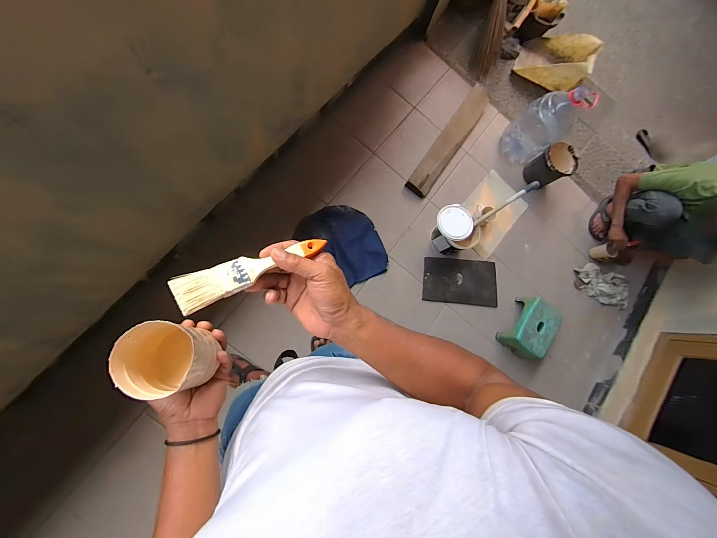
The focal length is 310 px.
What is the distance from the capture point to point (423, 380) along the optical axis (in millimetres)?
414

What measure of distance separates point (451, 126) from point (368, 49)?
1.920ft

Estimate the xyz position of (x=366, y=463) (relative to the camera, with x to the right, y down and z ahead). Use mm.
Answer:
(6, 142, 226)

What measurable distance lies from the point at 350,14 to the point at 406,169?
2.305 ft

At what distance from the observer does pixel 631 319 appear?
70.52 inches

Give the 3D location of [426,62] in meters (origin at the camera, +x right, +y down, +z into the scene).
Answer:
(0.398, -1.214, 1.815)

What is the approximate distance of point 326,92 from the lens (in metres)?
1.478

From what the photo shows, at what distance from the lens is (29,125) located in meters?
0.546

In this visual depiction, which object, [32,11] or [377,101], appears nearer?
[32,11]

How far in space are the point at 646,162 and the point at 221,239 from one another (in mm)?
2412

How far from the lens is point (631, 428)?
1404 millimetres

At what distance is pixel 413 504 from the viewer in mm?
190

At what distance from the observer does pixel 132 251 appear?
1.102 m

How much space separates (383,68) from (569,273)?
61.30 inches

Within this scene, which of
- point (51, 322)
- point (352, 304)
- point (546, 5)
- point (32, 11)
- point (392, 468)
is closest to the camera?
point (392, 468)

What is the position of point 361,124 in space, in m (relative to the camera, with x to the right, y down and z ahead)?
(0.015, -0.781, 1.675)

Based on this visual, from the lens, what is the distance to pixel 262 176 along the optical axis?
1.495 m

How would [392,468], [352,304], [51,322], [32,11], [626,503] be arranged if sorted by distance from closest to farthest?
[626,503] < [392,468] < [352,304] < [32,11] < [51,322]

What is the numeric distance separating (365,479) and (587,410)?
73.92 inches

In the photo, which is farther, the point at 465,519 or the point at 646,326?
the point at 646,326

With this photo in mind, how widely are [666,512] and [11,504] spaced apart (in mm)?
1825

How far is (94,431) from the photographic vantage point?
1.214 metres
